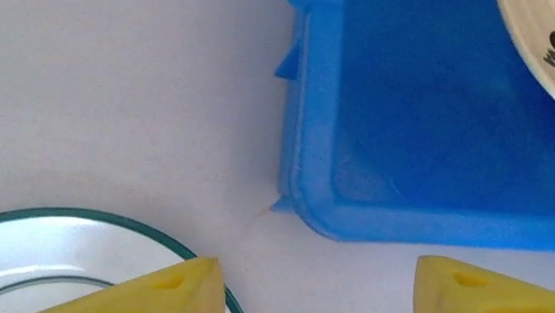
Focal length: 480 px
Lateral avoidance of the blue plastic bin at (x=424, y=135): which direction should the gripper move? Left
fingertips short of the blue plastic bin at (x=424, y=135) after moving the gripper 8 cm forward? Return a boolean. True
